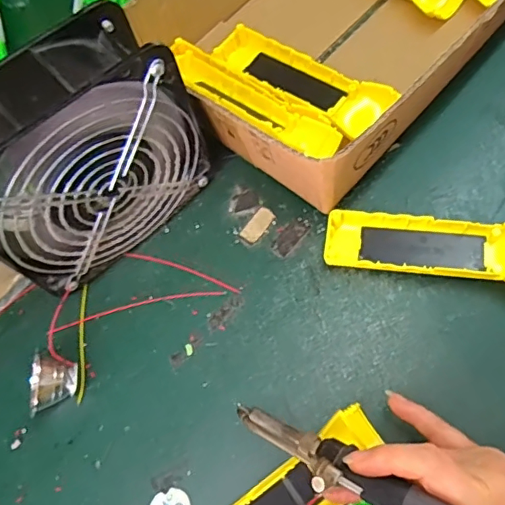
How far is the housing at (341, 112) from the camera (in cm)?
41.6
